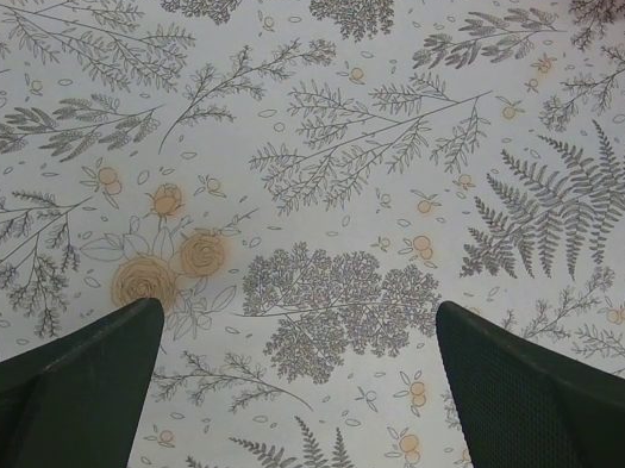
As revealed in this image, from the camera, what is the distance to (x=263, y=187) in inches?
11.63

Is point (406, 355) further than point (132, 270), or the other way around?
point (406, 355)

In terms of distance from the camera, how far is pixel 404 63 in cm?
31.2

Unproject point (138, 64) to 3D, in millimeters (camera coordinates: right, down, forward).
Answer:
(-107, -104, 287)

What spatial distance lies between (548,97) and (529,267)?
4.63 inches

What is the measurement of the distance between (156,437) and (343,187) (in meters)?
0.195

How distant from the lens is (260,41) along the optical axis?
0.979 feet

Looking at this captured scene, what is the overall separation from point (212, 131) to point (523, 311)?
23.8cm

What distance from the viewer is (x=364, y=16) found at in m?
0.309

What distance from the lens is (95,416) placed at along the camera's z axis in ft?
0.331

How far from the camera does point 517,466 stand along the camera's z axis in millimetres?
92

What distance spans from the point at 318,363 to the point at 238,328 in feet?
0.184

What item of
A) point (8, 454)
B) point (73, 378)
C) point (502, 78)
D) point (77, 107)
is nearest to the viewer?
point (8, 454)

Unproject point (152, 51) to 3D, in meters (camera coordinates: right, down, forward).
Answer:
(-0.098, -0.112, 0.288)

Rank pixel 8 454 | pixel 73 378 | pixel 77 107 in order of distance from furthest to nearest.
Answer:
pixel 77 107 → pixel 73 378 → pixel 8 454

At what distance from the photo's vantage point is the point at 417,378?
0.306m

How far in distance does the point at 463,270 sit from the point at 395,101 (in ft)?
0.395

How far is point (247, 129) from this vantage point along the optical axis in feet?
0.969

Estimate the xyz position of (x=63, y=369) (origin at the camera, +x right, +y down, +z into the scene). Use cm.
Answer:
(-4.8, 2.6, 8.8)

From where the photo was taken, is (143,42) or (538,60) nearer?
(143,42)

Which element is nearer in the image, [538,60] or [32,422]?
[32,422]

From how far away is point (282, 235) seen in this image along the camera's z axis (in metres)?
0.296

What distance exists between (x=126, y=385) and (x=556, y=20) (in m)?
0.355
